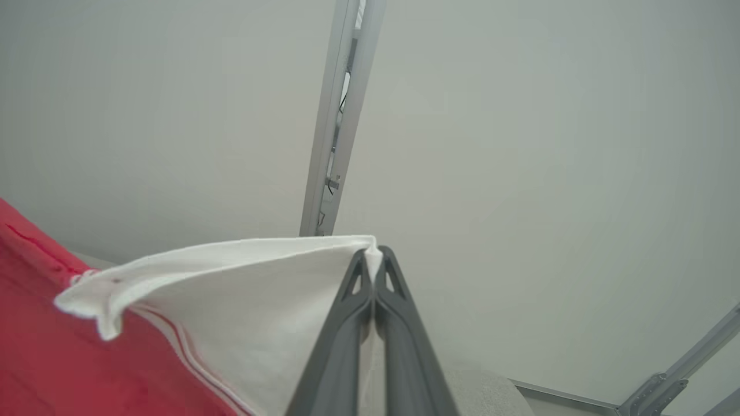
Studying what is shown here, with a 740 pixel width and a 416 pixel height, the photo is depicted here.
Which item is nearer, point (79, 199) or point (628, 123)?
point (628, 123)

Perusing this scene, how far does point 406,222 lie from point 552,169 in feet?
0.929

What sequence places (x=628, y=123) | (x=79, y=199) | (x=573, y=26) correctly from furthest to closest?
1. (x=79, y=199)
2. (x=628, y=123)
3. (x=573, y=26)

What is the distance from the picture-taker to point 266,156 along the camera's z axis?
55.6cm

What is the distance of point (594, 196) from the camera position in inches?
20.49

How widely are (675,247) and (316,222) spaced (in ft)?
2.388

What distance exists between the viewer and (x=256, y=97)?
51.4cm

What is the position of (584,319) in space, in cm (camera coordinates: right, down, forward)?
(48.6, 19.8, 63.1)

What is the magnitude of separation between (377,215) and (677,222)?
58.0 centimetres

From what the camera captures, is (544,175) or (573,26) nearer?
(573,26)

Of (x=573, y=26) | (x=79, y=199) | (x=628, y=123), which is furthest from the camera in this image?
(x=79, y=199)

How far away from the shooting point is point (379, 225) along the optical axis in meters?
0.597

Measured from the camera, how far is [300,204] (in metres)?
0.592

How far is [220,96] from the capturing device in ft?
1.699

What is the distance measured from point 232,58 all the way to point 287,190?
25.0cm

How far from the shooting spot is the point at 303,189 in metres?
0.577

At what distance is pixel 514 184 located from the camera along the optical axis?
0.530 meters

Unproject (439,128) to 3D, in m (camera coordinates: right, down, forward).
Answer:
(0.125, -0.185, 0.507)

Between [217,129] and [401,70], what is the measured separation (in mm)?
358

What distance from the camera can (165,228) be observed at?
641 millimetres

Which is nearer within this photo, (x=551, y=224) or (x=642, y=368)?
(x=551, y=224)

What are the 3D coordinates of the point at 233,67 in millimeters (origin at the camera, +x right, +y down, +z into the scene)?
(-239, -291, 496)

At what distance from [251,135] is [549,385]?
922 millimetres
